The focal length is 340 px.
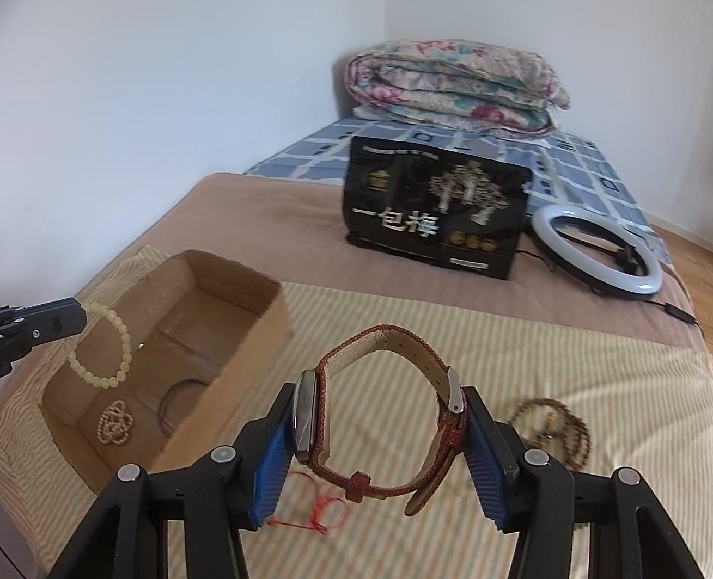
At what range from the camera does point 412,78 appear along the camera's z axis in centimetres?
93.7

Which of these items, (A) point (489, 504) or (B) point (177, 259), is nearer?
(A) point (489, 504)

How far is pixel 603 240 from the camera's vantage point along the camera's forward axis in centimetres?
47.5

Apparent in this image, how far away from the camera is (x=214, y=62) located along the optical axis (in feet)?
1.808

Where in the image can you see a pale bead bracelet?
[101, 346]

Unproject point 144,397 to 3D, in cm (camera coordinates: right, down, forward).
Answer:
(-22.2, 10.8, 28.4)

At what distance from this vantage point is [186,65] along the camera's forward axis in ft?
1.613

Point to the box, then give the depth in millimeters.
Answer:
(242, 349), 263 millimeters

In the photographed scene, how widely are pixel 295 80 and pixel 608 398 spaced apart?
1021 mm

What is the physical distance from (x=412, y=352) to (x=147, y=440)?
282mm

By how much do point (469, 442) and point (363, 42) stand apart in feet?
4.801

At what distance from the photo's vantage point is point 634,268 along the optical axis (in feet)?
1.297

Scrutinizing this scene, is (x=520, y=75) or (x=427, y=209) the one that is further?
(x=520, y=75)

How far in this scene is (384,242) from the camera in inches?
17.58

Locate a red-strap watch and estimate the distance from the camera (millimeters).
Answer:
(378, 409), 281 millimeters

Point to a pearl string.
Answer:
(114, 422)

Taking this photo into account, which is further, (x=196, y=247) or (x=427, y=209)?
(x=196, y=247)

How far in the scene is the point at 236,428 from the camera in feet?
0.878

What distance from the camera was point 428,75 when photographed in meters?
0.918

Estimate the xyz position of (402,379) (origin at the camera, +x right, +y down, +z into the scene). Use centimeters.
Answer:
(4.2, 8.4, 30.4)

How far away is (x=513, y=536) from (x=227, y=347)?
0.321m
